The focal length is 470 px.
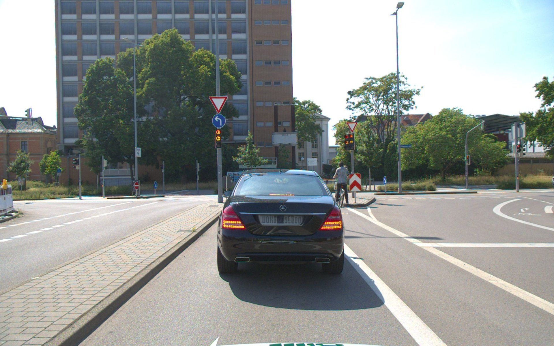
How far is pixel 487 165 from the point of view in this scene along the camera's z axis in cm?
6203

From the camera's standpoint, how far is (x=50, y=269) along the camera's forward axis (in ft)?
23.8

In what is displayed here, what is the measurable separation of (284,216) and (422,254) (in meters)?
3.71

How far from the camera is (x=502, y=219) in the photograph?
14.9 m

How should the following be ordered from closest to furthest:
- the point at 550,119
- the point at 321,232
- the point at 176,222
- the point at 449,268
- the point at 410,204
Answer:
the point at 321,232
the point at 449,268
the point at 176,222
the point at 410,204
the point at 550,119

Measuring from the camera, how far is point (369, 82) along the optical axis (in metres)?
73.9

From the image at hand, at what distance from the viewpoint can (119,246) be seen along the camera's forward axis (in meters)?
8.54

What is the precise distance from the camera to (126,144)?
181ft

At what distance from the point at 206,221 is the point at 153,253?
5.05 meters

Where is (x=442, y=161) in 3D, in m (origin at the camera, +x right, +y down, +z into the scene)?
(16.96, -0.87, 49.15)

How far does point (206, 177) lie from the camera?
226 ft

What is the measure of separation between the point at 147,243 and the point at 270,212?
151 inches

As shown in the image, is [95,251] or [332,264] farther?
[95,251]

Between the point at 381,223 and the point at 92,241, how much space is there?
7991 mm

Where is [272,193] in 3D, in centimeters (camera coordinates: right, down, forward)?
(-12, 30, 635)

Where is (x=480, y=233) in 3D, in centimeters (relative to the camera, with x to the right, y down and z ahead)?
(492, 151, 1153)

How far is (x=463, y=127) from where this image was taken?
48.5 metres

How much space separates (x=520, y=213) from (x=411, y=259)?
10.6m

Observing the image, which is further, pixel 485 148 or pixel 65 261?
pixel 485 148

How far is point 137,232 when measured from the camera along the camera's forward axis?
421 inches

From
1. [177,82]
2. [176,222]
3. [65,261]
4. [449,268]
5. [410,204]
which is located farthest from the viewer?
[177,82]

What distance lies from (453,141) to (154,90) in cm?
3474

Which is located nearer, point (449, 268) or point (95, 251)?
point (449, 268)
